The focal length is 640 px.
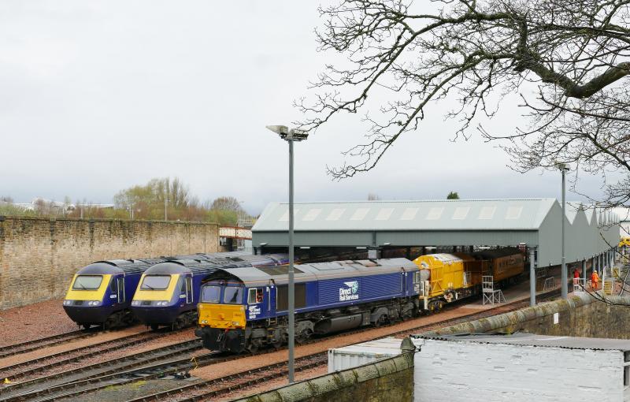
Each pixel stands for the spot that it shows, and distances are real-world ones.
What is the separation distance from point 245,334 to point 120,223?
2464 centimetres

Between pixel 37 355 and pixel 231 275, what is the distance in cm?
748

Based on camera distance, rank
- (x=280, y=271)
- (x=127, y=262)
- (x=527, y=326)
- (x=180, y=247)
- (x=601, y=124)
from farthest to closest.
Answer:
(x=180, y=247) > (x=127, y=262) > (x=280, y=271) > (x=527, y=326) > (x=601, y=124)

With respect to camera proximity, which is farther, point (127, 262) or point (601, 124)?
point (127, 262)

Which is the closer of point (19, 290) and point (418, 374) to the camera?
point (418, 374)

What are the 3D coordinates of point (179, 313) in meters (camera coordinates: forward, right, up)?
(26.36, -5.53, -4.60)

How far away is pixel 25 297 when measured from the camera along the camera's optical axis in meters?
34.5

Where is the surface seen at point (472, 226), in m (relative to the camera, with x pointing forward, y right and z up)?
(35.03, 8.56, -1.39)

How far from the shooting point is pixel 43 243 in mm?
36219

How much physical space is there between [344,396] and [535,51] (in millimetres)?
6071

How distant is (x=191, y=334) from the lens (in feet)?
85.9

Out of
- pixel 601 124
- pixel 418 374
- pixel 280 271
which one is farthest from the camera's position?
pixel 280 271

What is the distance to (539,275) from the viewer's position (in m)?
50.9

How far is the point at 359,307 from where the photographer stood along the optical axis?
2695cm

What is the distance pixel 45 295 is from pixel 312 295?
1941 cm

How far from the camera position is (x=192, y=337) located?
25.3m

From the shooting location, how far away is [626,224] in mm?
62031

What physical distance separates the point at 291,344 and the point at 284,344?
27.1 ft

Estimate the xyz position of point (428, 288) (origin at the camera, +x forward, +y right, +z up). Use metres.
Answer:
(31.75, 5.58, -4.33)

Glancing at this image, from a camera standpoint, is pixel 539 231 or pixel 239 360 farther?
pixel 539 231

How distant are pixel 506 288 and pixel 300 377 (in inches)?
1187

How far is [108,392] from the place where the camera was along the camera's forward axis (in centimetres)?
1723

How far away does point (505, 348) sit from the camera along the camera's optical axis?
444 inches
